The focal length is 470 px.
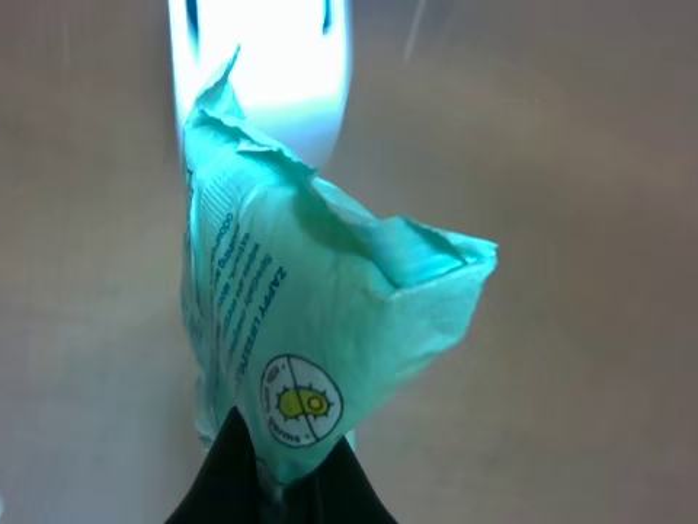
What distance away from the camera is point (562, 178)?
0.324 meters

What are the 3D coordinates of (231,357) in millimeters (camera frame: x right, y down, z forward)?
(-19, 16, 76)

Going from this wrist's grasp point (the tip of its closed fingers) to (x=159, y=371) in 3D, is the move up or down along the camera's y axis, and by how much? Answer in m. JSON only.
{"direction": "down", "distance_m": 0.024}

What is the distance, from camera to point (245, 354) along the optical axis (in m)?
0.072

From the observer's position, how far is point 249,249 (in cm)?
7.5

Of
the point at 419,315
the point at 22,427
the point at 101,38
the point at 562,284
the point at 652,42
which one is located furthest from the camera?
the point at 652,42

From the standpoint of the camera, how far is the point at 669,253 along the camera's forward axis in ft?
1.089

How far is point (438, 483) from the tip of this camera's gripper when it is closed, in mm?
201

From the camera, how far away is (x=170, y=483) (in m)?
0.231

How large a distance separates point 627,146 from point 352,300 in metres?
0.347

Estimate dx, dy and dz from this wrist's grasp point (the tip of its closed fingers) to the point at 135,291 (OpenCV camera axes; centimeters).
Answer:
(-10.5, -1.8, 15.0)

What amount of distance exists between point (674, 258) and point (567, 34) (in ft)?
0.558

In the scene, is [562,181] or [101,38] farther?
[562,181]

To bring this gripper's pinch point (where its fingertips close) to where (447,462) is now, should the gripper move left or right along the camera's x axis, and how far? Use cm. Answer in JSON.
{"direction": "right", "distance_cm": 6.4}

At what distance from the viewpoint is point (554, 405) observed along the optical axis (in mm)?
291

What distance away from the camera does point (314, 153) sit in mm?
278

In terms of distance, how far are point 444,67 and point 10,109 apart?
268mm

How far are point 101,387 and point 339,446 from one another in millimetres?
203

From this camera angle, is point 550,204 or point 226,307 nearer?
point 226,307

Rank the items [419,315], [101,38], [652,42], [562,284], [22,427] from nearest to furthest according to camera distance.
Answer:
[419,315] < [22,427] < [101,38] < [562,284] < [652,42]

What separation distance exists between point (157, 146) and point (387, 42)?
165 millimetres

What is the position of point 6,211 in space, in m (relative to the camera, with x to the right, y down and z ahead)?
(-0.185, -0.027, 0.235)

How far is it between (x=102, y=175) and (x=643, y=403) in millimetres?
349

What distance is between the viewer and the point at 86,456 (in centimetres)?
22.4

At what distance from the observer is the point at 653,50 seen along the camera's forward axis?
0.363 metres

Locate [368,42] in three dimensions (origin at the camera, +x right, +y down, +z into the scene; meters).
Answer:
(0.012, -0.144, 0.311)

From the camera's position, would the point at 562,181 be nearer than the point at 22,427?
No
